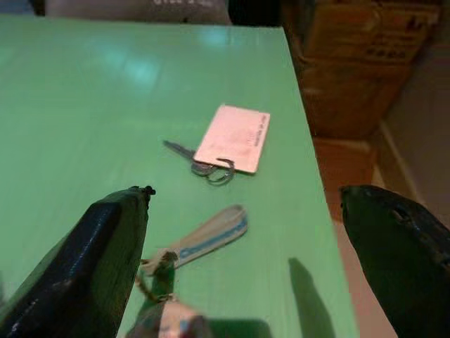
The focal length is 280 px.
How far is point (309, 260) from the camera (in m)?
0.165
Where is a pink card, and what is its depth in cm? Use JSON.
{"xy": [235, 136], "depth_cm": 22.9}
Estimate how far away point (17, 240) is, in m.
0.171
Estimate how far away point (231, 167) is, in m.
0.207
